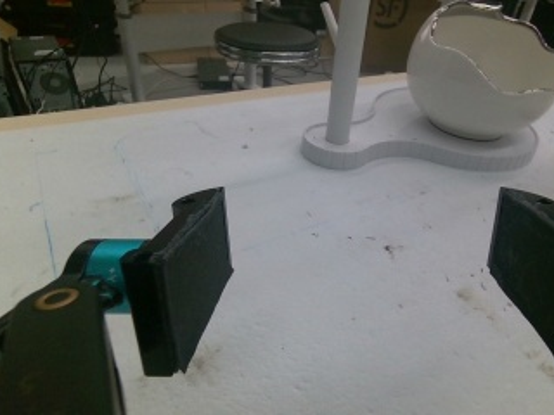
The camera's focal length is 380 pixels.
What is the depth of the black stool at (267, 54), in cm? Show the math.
Real size ≈ 27.9 cm
Edge pixels: (222, 54), (317, 54)
Apparent size = 317 − 222 = 95 px
Distance = focal length × real size ÷ apparent size = 380 × 27.9 ÷ 95 = 111.6 cm
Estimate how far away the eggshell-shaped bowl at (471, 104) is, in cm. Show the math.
Real size ≈ 12.5 cm
Edge pixels: (416, 39), (545, 110)
Apparent size = √((545 − 416)² + (110 − 39)²) = 147 px
Distance = focal length × real size ÷ apparent size = 380 × 12.5 ÷ 147 = 32.3 cm
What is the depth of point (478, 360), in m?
0.180
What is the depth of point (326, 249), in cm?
23.0
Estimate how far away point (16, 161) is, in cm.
26.8
